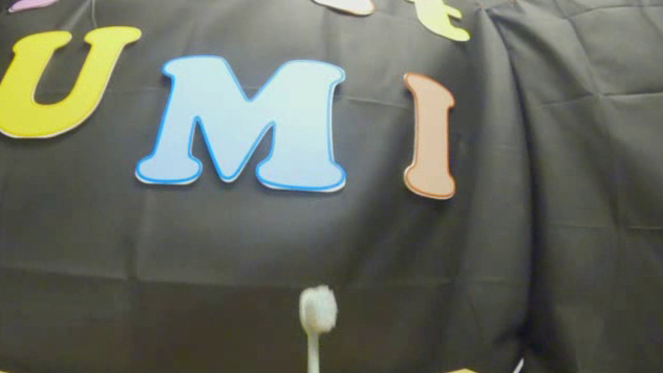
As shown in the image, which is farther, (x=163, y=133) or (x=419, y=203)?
(x=419, y=203)

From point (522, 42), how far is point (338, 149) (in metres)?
1.03

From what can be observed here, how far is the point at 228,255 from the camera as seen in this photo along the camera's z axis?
582 millimetres

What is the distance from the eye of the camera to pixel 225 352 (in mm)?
520

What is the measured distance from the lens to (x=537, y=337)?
0.78 meters

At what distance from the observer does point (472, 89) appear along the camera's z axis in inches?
39.00

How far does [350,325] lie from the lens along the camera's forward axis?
0.63 meters

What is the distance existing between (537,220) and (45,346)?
1.30m

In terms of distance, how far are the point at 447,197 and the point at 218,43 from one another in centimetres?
70.1

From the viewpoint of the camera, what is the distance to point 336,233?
26.38 inches

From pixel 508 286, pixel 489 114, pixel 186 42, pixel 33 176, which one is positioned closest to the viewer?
pixel 33 176

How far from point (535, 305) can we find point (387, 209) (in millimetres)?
608

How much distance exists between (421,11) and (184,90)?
86.7 centimetres

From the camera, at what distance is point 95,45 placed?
1.970 feet

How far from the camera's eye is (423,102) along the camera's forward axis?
85.7 cm

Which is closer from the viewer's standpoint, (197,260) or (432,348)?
(197,260)

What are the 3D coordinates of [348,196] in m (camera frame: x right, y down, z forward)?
(0.036, 0.023, 0.702)

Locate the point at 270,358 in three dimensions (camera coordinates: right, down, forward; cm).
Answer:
(-11.4, 36.8, 54.9)

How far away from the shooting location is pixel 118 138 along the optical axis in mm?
569

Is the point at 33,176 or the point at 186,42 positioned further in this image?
the point at 186,42

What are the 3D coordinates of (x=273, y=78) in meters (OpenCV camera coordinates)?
(-0.126, -0.288, 0.729)

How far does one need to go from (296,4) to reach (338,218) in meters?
0.71

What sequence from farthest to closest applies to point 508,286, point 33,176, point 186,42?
point 508,286 > point 186,42 > point 33,176
